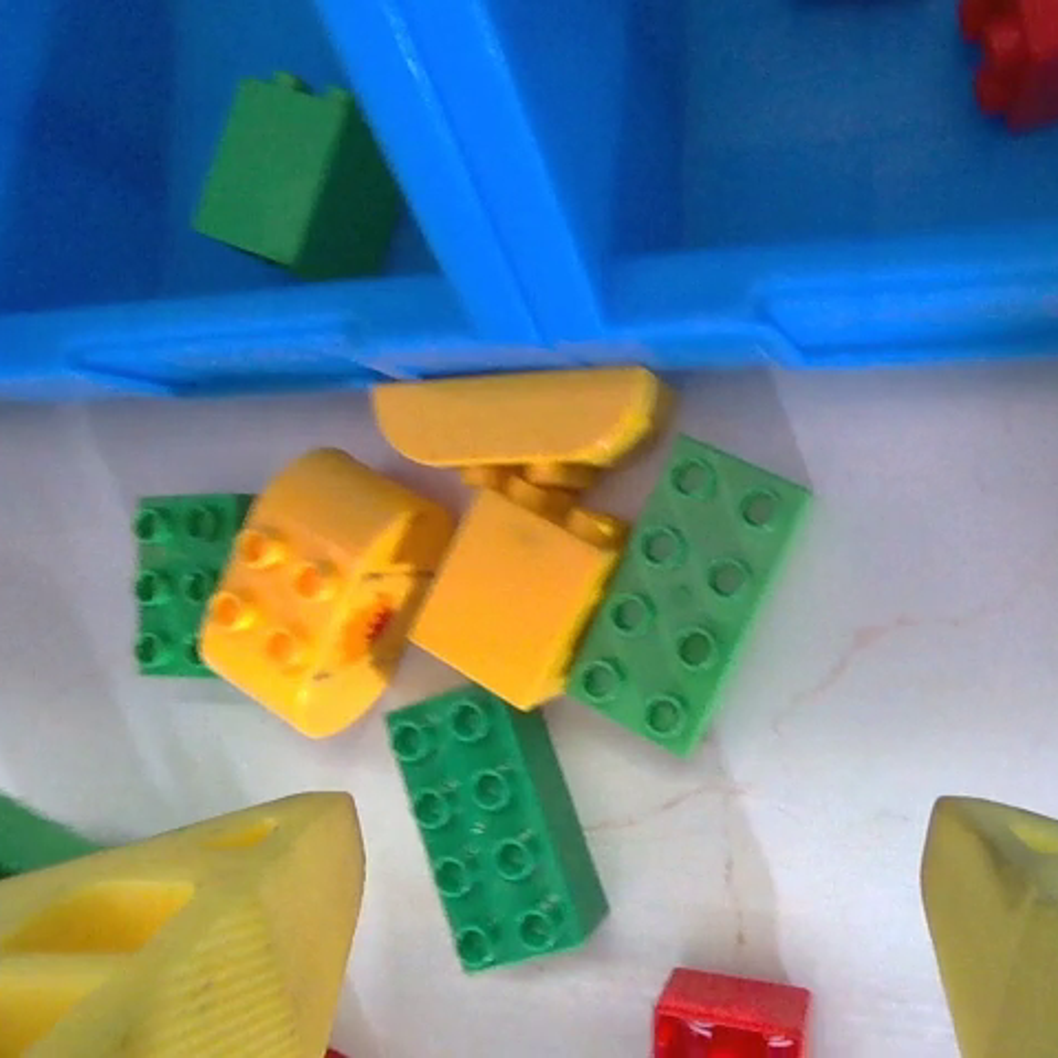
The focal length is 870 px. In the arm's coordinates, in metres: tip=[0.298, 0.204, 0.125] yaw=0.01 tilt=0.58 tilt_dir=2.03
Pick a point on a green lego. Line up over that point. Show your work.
Green lego: at (492, 805)
Where the gripper would land: (773, 699)
Error right in the image ≈ -0.059 m
Error up in the image ≈ -0.023 m
Image right, in the arm's axes = (cos(yaw), sin(yaw)) = (cos(0.01), sin(0.01)) = (1.000, 0.010)
Image up, in the arm's axes = (-sin(yaw), cos(yaw)) = (-0.010, 1.000)
Move = error right * image right + error up * image up = -0.059 * (1.000, 0.010) + (-0.023) * (-0.010, 1.000) = (-0.059, -0.024) m
Target = tip + move = (0.298, 0.204) + (-0.059, -0.024) = (0.239, 0.180) m
Length of the move = sqrt((-0.059)^2 + (-0.024)^2) = 0.064 m
Lined up already (within 0.02 m)? 0.064 >= 0.02, so no
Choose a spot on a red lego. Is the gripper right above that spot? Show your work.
Red lego: at (713, 1015)
Where the gripper would land: (773, 699)
Error right in the image ≈ -0.010 m
Error up in the image ≈ -0.063 m
Image right, in the arm's axes = (cos(yaw), sin(yaw)) = (cos(0.01), sin(0.01)) = (1.000, 0.010)
Image up, in the arm's axes = (-sin(yaw), cos(yaw)) = (-0.010, 1.000)
Move = error right * image right + error up * image up = -0.010 * (1.000, 0.010) + (-0.063) * (-0.010, 1.000) = (-0.009, -0.063) m
Target = tip + move = (0.298, 0.204) + (-0.009, -0.063) = (0.289, 0.141) m
Length of the move = sqrt((-0.009)^2 + (-0.063)^2) = 0.064 m
Lined up (within 0.02 m)? 0.064 >= 0.02, so no
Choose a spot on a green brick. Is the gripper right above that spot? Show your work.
Green brick: at (708, 541)
Where the gripper would land: (773, 699)
Error right in the image ≈ -0.011 m
Error up in the image ≈ 0.035 m
Image right, in the arm's axes = (cos(yaw), sin(yaw)) = (cos(0.01), sin(0.01)) = (1.000, 0.010)
Image up, in the arm's axes = (-sin(yaw), cos(yaw)) = (-0.010, 1.000)
Move = error right * image right + error up * image up = -0.011 * (1.000, 0.010) + 0.035 * (-0.010, 1.000) = (-0.011, 0.035) m
Target = tip + move = (0.298, 0.204) + (-0.011, 0.035) = (0.287, 0.239) m
Length of the move = sqrt((-0.011)^2 + 0.035^2) = 0.037 m
Lined up (within 0.02 m)? 0.037 >= 0.02, so no
